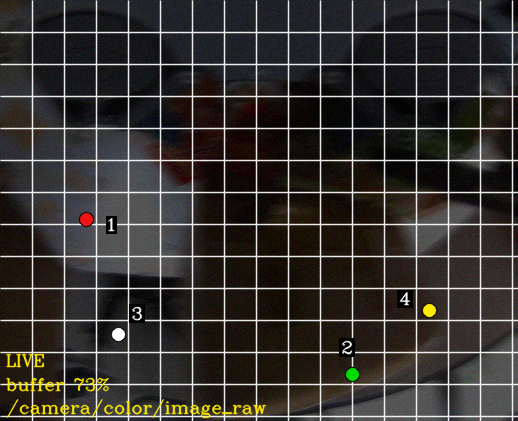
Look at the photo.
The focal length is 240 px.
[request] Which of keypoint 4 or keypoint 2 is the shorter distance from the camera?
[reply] keypoint 2
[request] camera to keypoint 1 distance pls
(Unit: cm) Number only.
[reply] 27.1
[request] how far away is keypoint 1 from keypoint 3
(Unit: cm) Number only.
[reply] 100.0
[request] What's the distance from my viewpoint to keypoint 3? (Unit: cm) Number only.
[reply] 91.5
